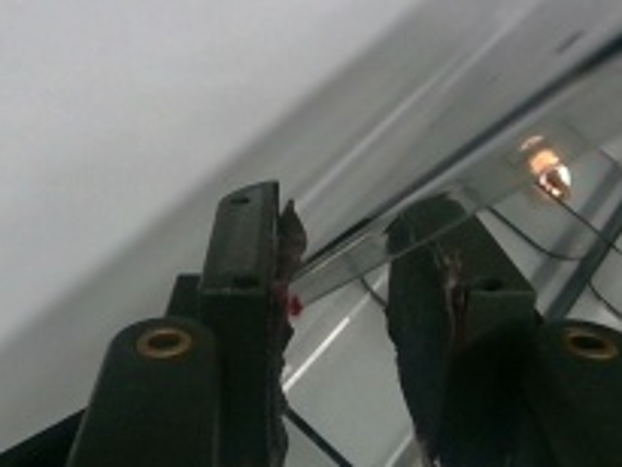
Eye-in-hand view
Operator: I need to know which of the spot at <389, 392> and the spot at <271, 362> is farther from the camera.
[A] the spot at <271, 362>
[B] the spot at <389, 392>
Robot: [B]
